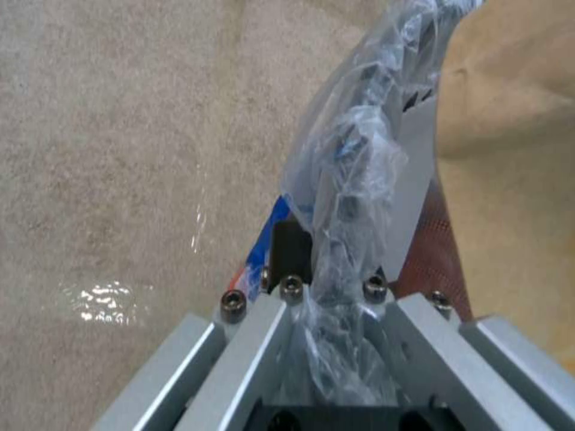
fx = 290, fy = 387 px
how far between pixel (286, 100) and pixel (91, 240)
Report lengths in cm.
Approximately 38.7 centimetres
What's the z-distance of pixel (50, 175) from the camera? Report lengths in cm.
Approximately 40.2 centimetres
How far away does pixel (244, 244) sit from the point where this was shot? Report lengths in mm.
Approximately 459 millimetres
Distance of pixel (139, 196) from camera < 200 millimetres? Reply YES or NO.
NO
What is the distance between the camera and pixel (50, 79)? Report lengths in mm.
Approximately 453 millimetres
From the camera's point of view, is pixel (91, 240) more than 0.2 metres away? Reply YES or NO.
YES
